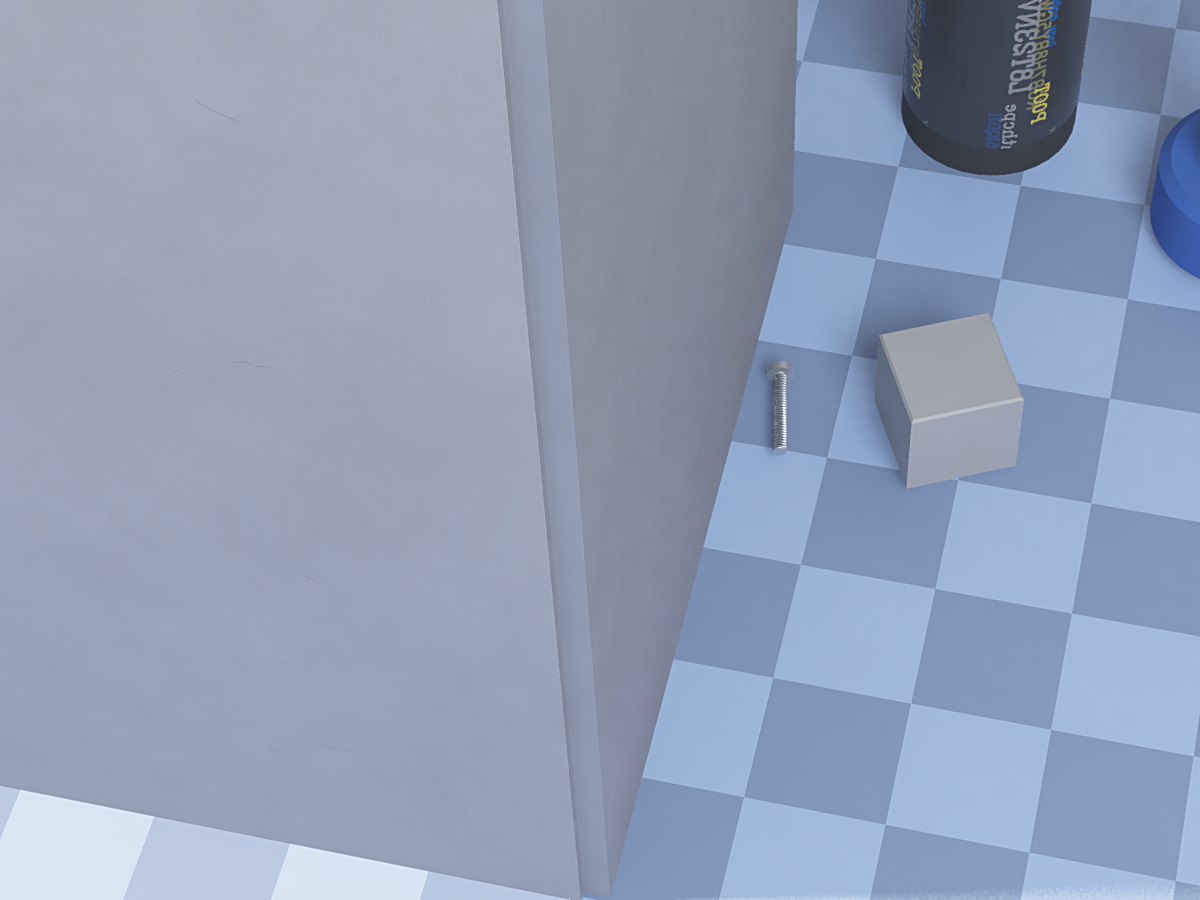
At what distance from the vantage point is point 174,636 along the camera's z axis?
0.843 metres

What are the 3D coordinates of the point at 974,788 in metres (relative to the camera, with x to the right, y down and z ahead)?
(0.120, 0.108, 0.936)

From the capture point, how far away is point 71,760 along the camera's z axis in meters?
0.923

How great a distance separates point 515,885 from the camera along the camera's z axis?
91.9 cm

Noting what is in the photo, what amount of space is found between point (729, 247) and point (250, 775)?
0.738 feet

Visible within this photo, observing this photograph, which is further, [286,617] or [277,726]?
[277,726]

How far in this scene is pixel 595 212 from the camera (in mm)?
697

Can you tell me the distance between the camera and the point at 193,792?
92.1 centimetres

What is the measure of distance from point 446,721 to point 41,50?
0.272m

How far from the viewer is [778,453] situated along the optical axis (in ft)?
3.323

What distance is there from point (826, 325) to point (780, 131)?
0.079 metres

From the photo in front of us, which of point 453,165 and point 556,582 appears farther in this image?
point 556,582

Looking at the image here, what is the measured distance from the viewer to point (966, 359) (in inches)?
38.94

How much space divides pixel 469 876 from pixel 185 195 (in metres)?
0.318

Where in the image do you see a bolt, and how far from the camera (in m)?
[780,381], 1.027 m

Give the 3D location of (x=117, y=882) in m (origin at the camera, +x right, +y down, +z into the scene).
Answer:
(-0.153, 0.137, 0.928)

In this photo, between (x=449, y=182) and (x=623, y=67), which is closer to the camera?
(x=449, y=182)

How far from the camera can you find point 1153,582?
98.0 cm
